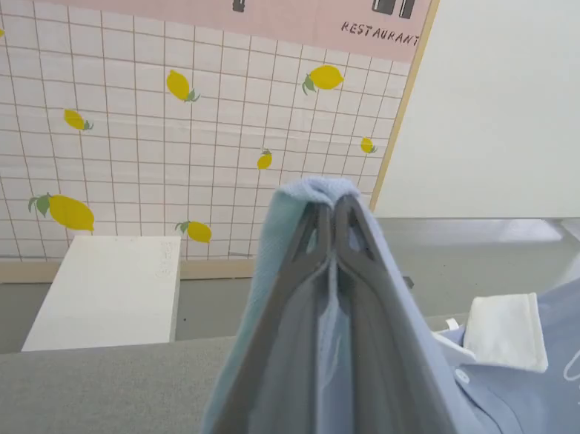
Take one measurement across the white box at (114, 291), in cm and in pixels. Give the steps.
Real span ≈ 23.4 cm
Endpoints: (48, 291), (179, 291)
Span in pixels = 179 − 48 = 131 px
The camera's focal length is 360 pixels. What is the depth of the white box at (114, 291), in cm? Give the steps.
Distance = focal length × real span ÷ span in pixels = 360 × 23.4 ÷ 131 = 64.3 cm
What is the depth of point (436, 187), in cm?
122.6
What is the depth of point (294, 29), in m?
0.68
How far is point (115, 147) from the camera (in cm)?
70.4
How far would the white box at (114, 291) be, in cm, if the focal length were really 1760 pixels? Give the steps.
Distance = focal length × real span ÷ span in pixels = 1760 × 23.4 ÷ 131 = 314.4 cm
